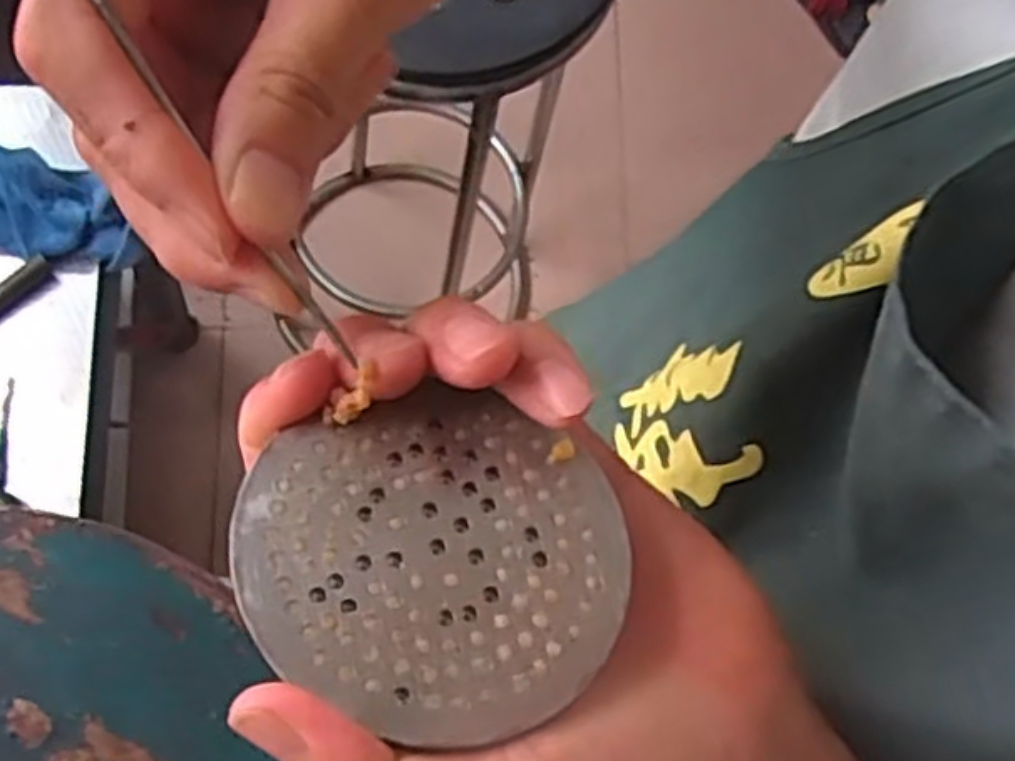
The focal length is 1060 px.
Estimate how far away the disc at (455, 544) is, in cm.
22.6
